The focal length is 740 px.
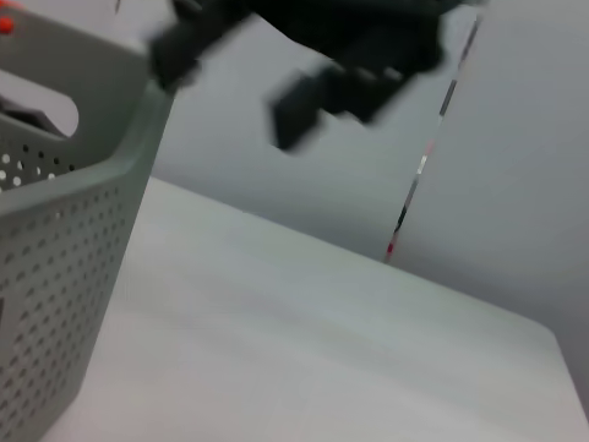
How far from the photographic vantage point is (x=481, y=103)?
819 millimetres

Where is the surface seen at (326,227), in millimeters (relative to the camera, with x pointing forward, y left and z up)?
(893, -38, -7)

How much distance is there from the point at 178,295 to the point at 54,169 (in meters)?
0.188

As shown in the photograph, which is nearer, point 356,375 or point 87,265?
point 87,265

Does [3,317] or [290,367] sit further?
[290,367]

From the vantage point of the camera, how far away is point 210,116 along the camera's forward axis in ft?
2.874

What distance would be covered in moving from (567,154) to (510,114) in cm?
7.6

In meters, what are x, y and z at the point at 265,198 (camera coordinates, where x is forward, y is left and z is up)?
(0.893, 0.035, 0.026)

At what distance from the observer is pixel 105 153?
1.346 feet

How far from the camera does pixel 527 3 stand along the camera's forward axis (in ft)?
2.580

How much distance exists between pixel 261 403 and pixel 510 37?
515 mm

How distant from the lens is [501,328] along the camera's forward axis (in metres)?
0.751

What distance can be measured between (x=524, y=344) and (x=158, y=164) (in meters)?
0.463

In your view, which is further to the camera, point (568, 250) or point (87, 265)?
point (568, 250)

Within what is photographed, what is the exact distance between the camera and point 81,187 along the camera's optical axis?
0.921 ft

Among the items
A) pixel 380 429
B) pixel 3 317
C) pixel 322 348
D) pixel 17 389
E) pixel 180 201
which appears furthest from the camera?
pixel 180 201

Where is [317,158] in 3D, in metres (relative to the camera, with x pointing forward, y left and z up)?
(0.872, -0.027, 0.074)

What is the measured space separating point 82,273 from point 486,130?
1.937 ft

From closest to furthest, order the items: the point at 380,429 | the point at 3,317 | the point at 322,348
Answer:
the point at 3,317 < the point at 380,429 < the point at 322,348

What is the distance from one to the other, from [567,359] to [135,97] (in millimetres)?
647

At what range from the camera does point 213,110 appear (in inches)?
34.39

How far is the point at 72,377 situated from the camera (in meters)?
0.382

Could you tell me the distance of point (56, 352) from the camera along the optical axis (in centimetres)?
34.1
